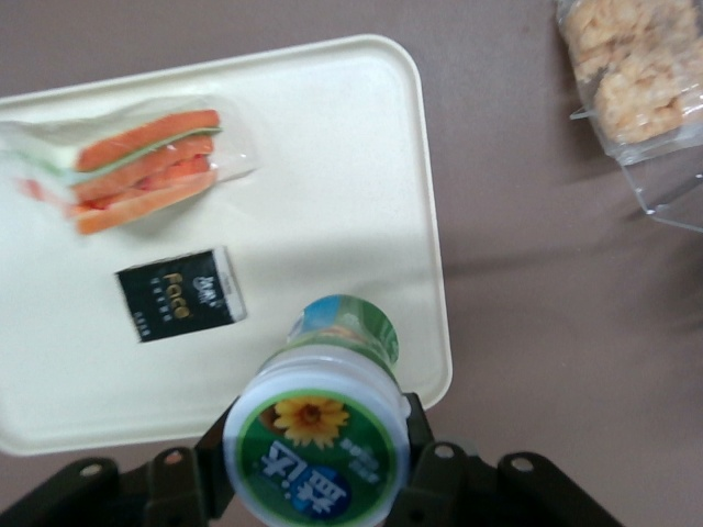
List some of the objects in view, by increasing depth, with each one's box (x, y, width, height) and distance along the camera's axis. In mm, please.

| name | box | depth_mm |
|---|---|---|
| wrapped sandwich | [0, 98, 242, 136] | 220 |
| small black box | [116, 247, 130, 94] | 284 |
| white tray | [0, 35, 451, 420] | 296 |

